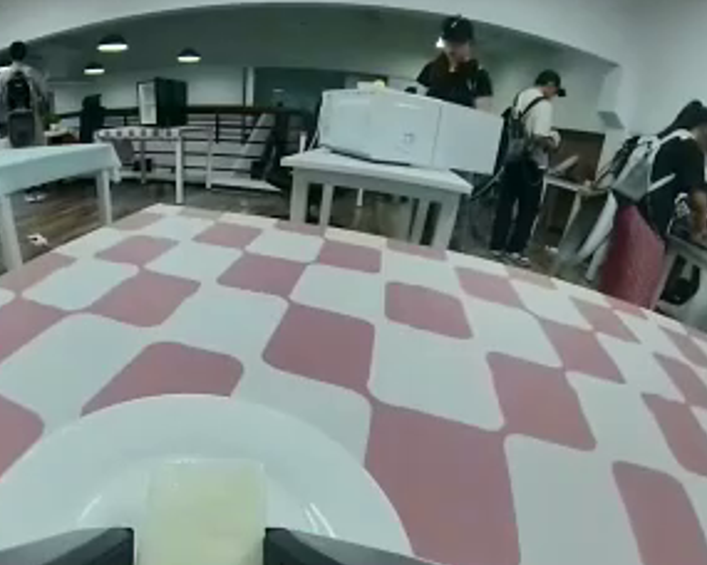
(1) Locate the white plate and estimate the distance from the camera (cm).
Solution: 16,489, 8.4 centimetres
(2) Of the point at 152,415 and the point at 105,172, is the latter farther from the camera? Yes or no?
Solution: Yes.
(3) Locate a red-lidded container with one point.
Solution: No red-lidded container in this image.
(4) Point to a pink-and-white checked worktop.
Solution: 452,350
